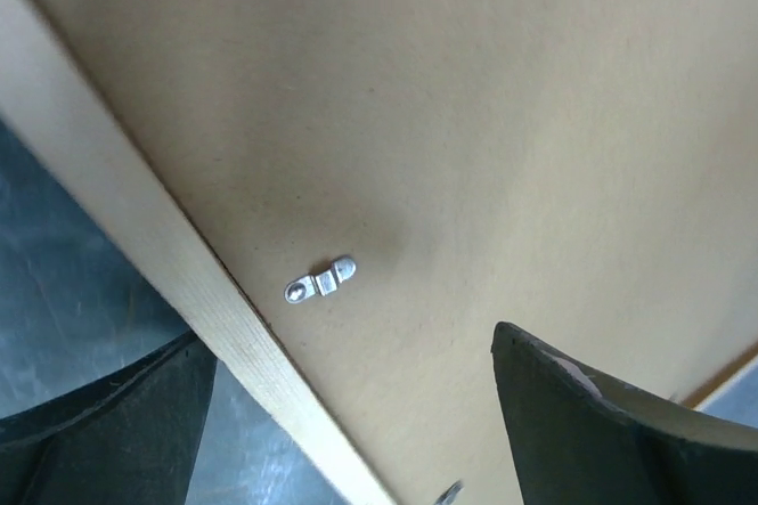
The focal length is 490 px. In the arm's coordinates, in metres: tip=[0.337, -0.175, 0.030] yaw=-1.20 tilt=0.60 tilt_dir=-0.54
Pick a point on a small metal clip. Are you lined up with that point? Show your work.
Small metal clip: at (312, 284)
Spot straight below the gripper: (331, 311)
Offset right in the picture ~ -0.006 m
Offset up in the picture ~ 0.012 m
Picture right, in the arm's axes = (cos(yaw), sin(yaw)) = (cos(-1.20), sin(-1.20)) = (0.362, -0.932)
Picture up, in the arm's axes = (-sin(yaw), cos(yaw)) = (0.932, 0.362)
Move = offset right * picture right + offset up * picture up = -0.006 * (0.362, -0.932) + 0.012 * (0.932, 0.362) = (0.009, 0.010) m
Target = tip + move = (0.337, -0.175) + (0.009, 0.010) = (0.346, -0.165) m
Length of the move = sqrt(0.009**2 + 0.010**2) = 0.013 m
Lined up (within 0.02 m)? 0.013 < 0.02, so yes
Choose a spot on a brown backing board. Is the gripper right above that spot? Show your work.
Brown backing board: at (547, 153)
Spot straight below the gripper: (331, 311)
Offset right in the picture ~ 0.086 m
Offset up in the picture ~ 0.039 m
Picture right, in the arm's axes = (cos(yaw), sin(yaw)) = (cos(-1.20), sin(-1.20)) = (0.362, -0.932)
Picture up, in the arm's axes = (-sin(yaw), cos(yaw)) = (0.932, 0.362)
Move = offset right * picture right + offset up * picture up = 0.086 * (0.362, -0.932) + 0.039 * (0.932, 0.362) = (0.067, -0.066) m
Target = tip + move = (0.337, -0.175) + (0.067, -0.066) = (0.404, -0.241) m
Length of the move = sqrt(0.067**2 + (-0.066)**2) = 0.094 m
Lined up (within 0.02 m)? 0.094 >= 0.02, so no
